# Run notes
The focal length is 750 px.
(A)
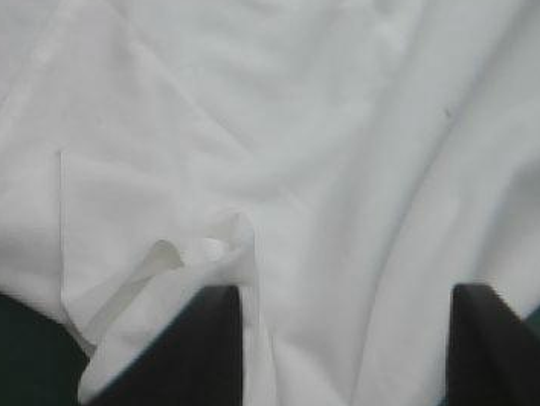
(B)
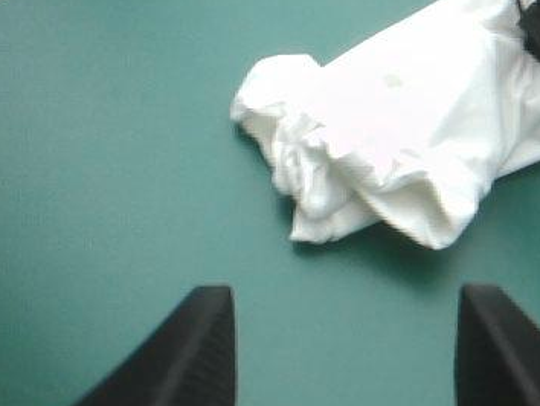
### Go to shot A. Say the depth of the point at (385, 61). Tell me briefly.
The depth is 37.1 centimetres.

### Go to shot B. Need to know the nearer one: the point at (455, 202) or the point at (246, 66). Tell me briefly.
Going with the point at (455, 202).

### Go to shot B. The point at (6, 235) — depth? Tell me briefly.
Approximately 54.3 centimetres.

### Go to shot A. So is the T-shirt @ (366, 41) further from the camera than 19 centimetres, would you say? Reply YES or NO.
YES.

